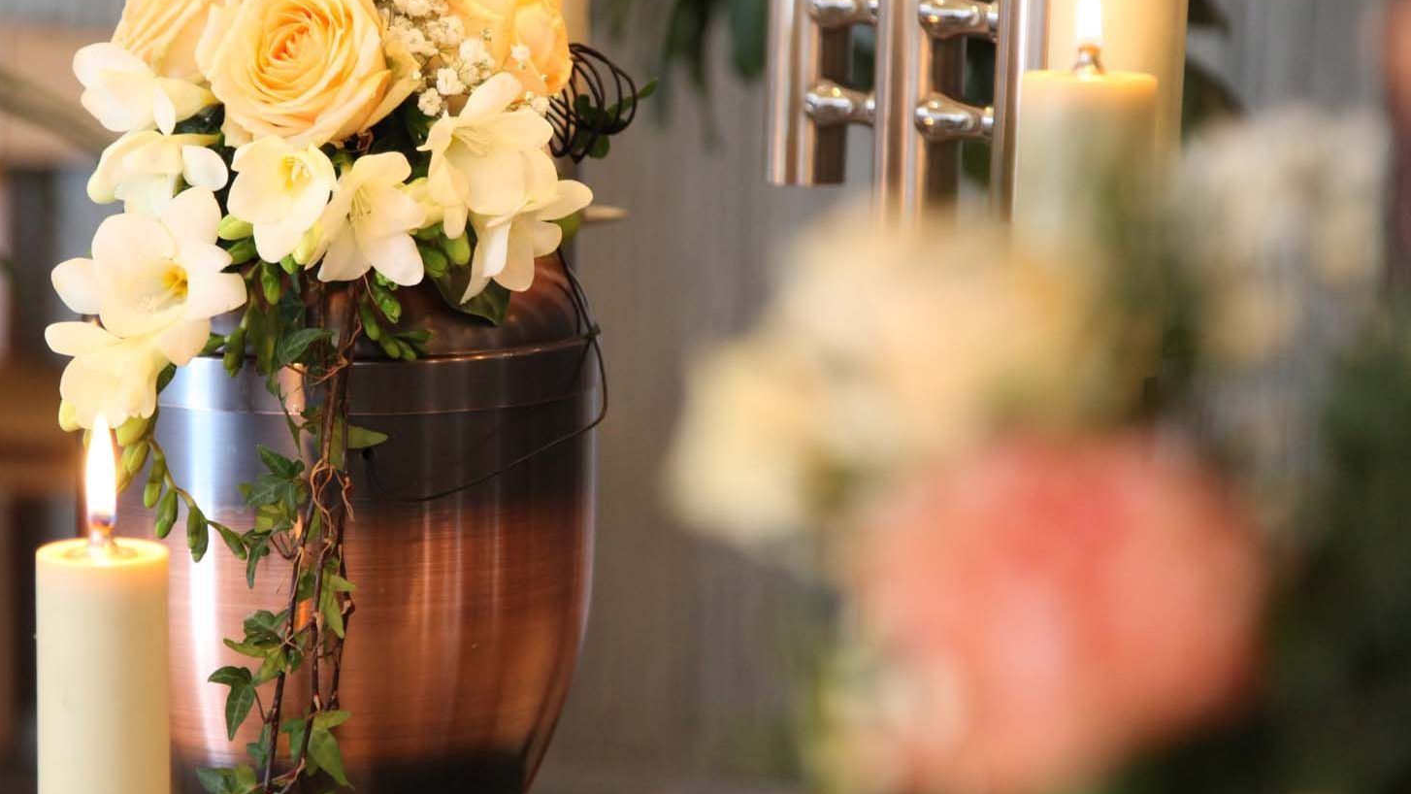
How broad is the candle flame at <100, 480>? Roughly 0.5 inches.
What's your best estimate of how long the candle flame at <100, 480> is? Looks like 1.7 inches.
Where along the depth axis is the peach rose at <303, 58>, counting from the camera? About 46.2 inches from the camera.
